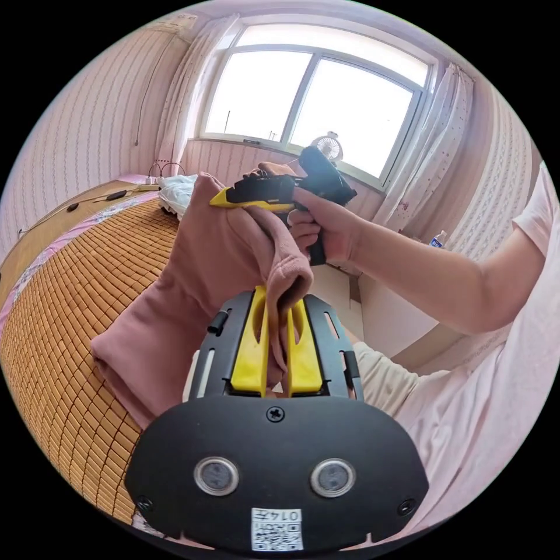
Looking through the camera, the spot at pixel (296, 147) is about 131.3 centimeters away.
